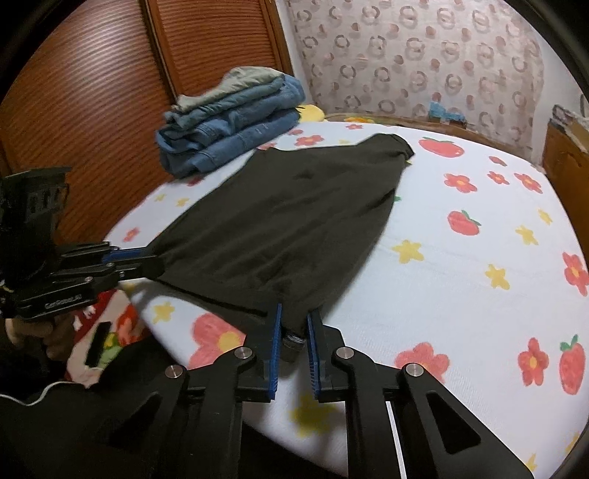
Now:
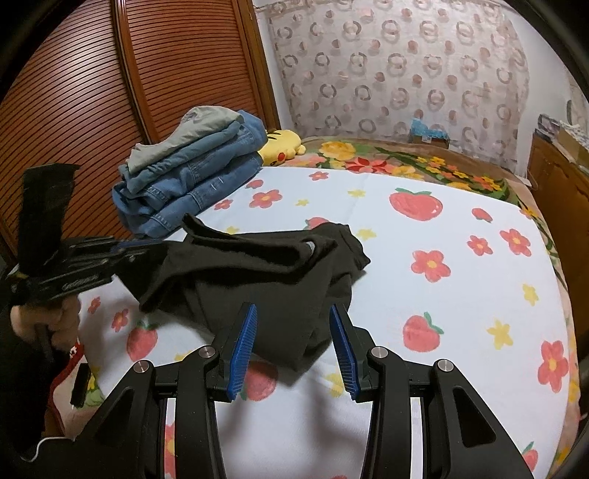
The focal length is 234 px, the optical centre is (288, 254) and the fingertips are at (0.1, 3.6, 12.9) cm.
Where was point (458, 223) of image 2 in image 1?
[478, 162]
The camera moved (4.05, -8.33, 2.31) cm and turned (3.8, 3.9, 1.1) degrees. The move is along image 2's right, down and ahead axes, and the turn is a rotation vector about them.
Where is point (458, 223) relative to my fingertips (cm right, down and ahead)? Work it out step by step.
Match in image 1: (478, 162)
Lens distortion: too large to triangulate
Depth: about 24.2 cm
Right of the camera: about 22.0 cm
Down from the camera: about -4.1 cm
Offset = (right, down, depth) - fingertips = (22.0, -4.1, 24.2) - (0.1, 3.6, 12.9) = (21.9, -7.7, 11.3) cm
Between the fingers? no
